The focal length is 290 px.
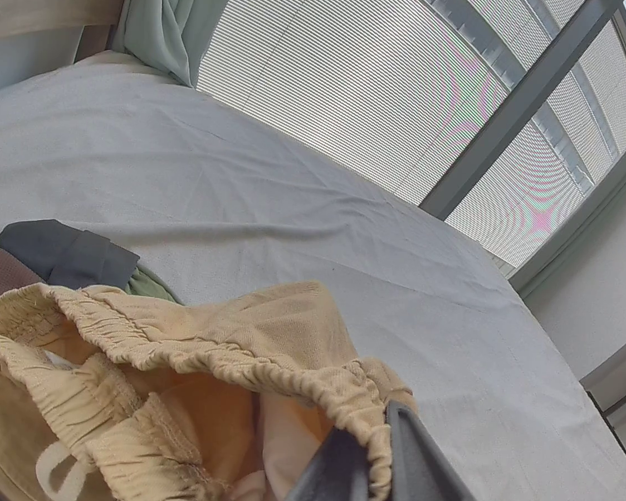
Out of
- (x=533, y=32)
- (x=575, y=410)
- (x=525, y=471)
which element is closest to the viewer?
(x=525, y=471)

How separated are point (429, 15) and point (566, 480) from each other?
1.523 m

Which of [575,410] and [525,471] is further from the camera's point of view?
[575,410]

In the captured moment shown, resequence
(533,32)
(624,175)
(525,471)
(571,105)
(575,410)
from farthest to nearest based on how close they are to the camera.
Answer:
1. (624,175)
2. (571,105)
3. (533,32)
4. (575,410)
5. (525,471)

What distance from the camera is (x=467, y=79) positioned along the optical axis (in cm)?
106.9

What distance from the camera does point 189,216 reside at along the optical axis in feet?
1.437

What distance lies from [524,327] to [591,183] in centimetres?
141.1

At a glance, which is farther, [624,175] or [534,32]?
[624,175]

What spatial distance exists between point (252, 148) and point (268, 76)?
0.418 metres

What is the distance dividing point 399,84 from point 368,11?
32.5 centimetres

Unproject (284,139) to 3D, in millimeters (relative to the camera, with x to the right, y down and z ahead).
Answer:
(-108, -392, 997)

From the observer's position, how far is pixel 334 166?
1.079 m

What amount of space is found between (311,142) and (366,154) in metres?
0.263

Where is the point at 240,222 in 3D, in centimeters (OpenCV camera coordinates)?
(-12.3, -4.8, 49.3)

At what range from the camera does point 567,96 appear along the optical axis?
39.87 inches

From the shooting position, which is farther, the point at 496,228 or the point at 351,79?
the point at 496,228

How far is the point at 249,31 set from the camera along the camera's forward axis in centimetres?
86.9

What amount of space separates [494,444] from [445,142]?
1.302 meters

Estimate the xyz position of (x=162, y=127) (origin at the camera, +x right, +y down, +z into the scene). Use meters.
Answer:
(-0.342, -0.268, 0.598)

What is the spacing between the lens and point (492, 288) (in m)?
0.999

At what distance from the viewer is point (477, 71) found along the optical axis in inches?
41.05

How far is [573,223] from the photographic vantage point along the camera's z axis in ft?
4.642

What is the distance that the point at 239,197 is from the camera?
0.557 metres
